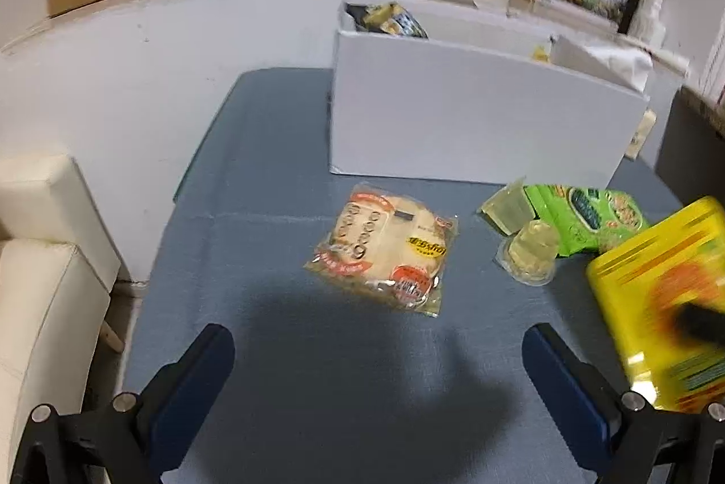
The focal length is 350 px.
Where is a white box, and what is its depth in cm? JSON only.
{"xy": [473, 115], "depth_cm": 25.2}
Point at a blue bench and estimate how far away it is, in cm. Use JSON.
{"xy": [273, 172], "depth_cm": 28.2}
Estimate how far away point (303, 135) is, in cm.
32.6
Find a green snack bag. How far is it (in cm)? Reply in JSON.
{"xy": [587, 218], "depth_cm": 26.9}
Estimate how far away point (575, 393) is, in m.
0.07
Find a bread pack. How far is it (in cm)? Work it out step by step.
Pixel: (385, 255)
Opposite edges: (332, 228), (443, 265)
Apparent size = √((443 − 332)² + (265 − 228)²) = 117 px
Actual size ≈ 7.4 cm
Distance = focal length × actual size ÷ apparent size = 350 × 7.4 ÷ 117 = 22.1 cm
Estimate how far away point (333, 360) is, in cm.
17.7
